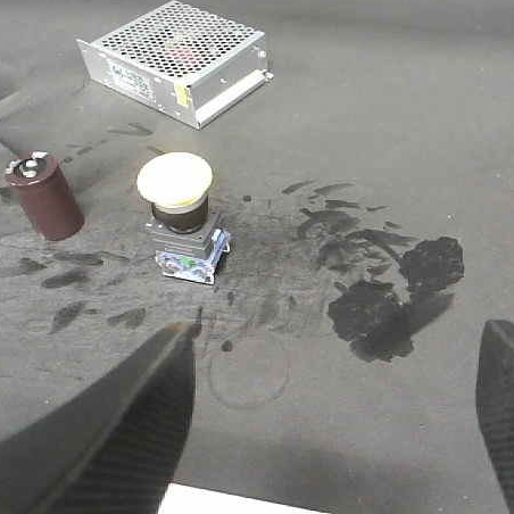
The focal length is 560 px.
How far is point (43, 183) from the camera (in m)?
0.336
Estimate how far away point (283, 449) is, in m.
0.276
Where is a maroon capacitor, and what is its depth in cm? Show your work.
Pixel: (35, 177)
Opposite edges: (24, 157), (64, 237)
Span in pixels = √((64 − 24)² + (237 − 157)²) = 89 px
Real span ≈ 5.5 cm
Distance = focal length × real span / span in pixels = 560 × 5.5 / 89 = 34.6 cm
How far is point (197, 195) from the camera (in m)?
0.297
